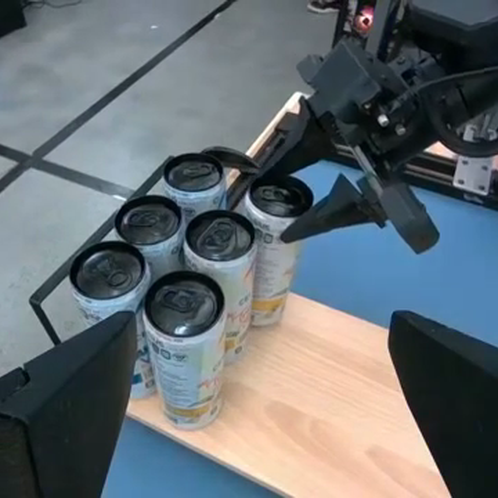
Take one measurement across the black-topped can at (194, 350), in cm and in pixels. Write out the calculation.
Actual size ≈ 5.1 cm
Edge pixels: (151, 350), (223, 350)
Size in pixels = 223 - 151 = 72 px
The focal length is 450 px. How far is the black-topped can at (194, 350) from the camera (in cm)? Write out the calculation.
Distance from the camera = focal length * actual size / size in pixels = 450 * 5.1 / 72 = 31.9 cm
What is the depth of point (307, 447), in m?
0.391
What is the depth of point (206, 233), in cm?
35.9
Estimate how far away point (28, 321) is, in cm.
153.1
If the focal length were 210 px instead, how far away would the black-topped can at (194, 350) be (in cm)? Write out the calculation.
Distance from the camera = focal length * actual size / size in pixels = 210 * 5.1 / 72 = 14.9 cm
